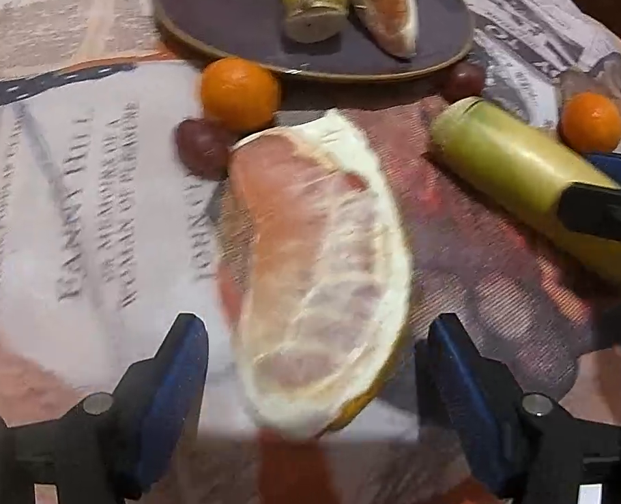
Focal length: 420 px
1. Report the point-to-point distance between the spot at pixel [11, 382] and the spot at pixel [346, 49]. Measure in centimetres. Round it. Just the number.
21
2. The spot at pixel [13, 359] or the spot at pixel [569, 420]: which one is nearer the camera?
spot at pixel [569, 420]
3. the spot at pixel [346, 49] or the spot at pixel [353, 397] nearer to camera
spot at pixel [353, 397]
